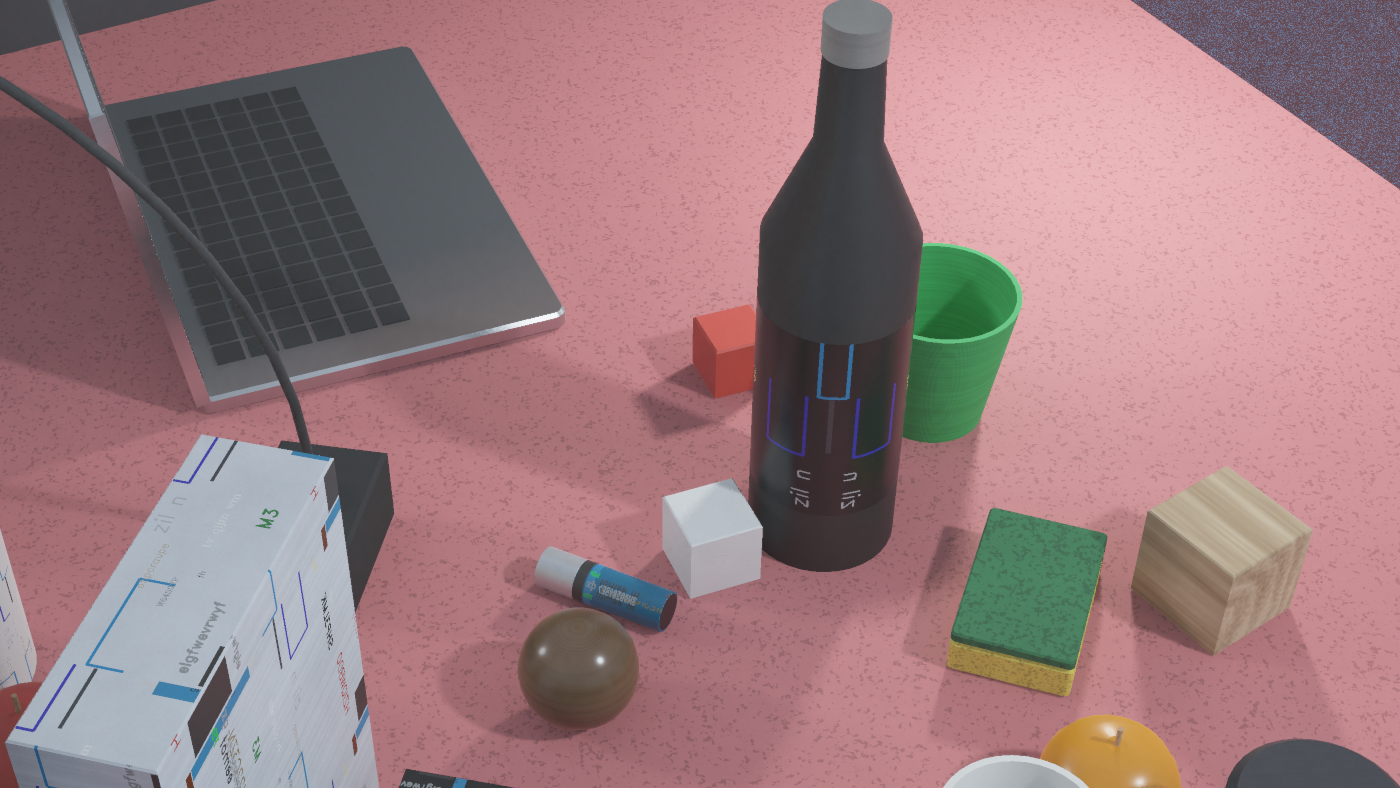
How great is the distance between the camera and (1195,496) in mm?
1011

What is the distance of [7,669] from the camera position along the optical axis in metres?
0.953

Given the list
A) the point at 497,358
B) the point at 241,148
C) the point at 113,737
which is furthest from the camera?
the point at 241,148

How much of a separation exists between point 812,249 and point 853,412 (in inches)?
3.69

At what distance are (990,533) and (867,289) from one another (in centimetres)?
17.2

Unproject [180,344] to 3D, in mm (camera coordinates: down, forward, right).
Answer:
(-26, 1091, -276)

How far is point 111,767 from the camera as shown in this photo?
666 mm

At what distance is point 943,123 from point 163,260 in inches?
20.09

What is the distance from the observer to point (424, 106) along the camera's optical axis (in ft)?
4.409

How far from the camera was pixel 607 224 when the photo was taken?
126.9 cm

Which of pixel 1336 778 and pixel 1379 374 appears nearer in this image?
pixel 1336 778

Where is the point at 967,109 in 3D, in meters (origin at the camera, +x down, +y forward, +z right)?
(-0.190, 1.373, 0.179)

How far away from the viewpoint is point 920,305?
44.90 inches

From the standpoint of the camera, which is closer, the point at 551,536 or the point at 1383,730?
the point at 1383,730

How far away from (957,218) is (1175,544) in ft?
1.129

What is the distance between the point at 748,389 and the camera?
45.28 inches

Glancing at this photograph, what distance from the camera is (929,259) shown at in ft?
3.694
